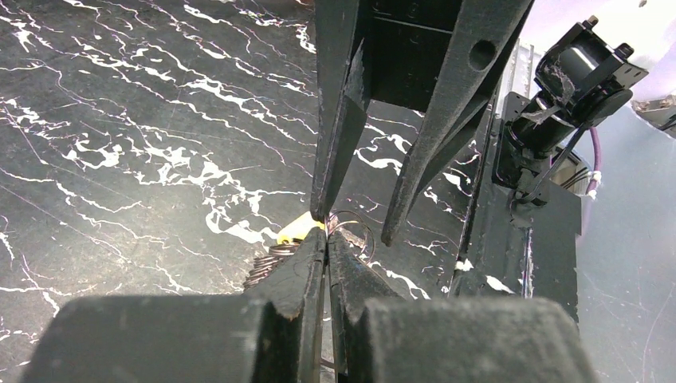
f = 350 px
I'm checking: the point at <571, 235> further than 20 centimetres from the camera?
Yes.

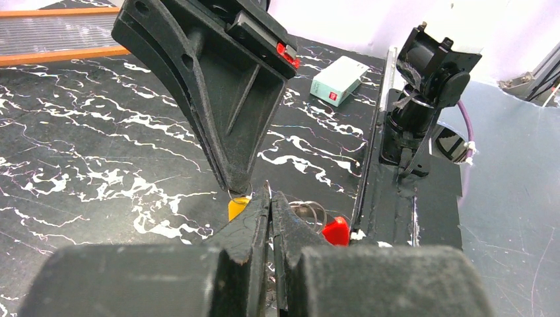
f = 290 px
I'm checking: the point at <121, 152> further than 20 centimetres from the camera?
Yes.

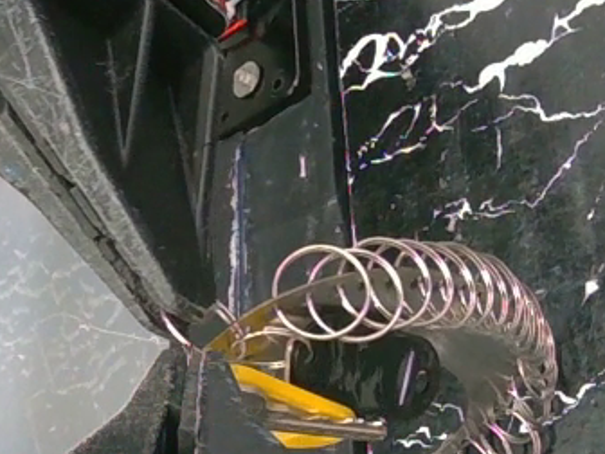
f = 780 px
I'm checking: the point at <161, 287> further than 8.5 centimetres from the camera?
Yes.

